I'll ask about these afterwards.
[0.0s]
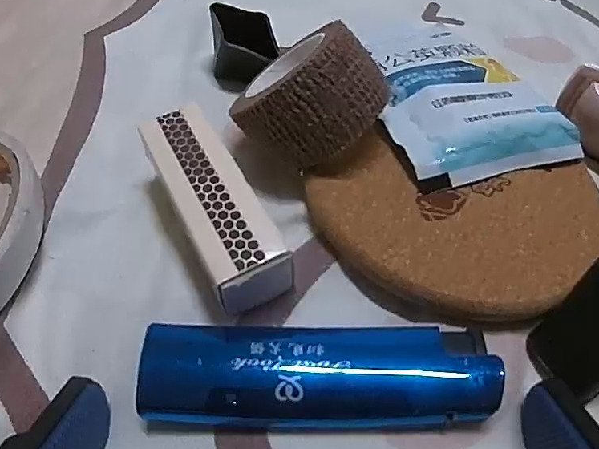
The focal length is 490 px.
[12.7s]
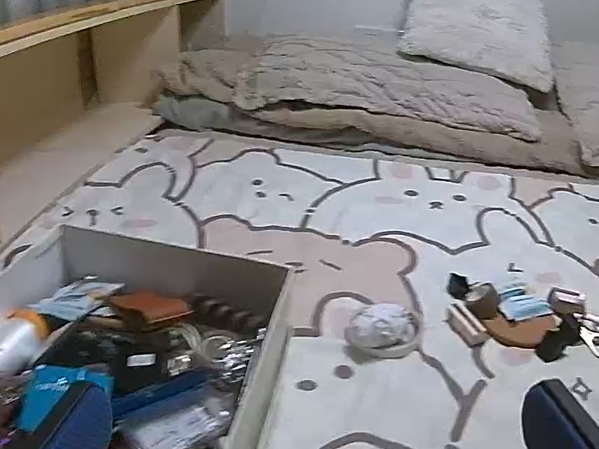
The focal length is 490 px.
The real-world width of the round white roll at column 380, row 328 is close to 0.059 m.
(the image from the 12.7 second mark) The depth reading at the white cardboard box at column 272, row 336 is 0.379 m.
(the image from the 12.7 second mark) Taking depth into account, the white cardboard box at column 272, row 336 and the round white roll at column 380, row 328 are 0.164 m apart.
